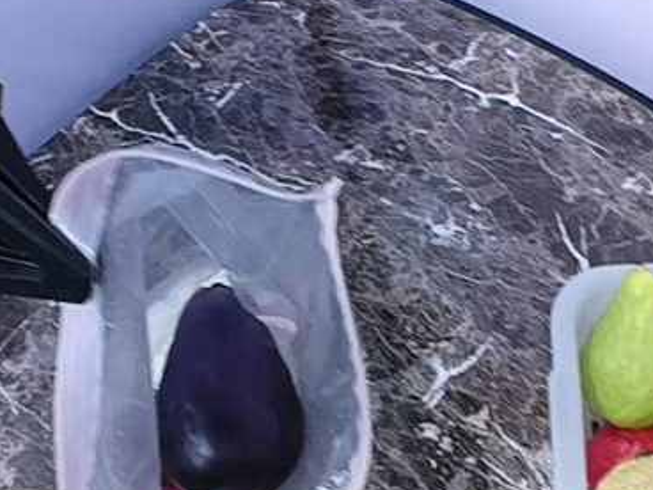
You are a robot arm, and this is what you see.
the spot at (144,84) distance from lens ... 62.7 centimeters.
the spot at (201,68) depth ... 62.5 centimeters.
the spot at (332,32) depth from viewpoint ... 62.4 centimeters.
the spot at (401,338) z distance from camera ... 43.3 centimeters.
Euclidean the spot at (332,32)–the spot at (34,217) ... 52.0 centimeters.
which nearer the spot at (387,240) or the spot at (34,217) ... The spot at (34,217).
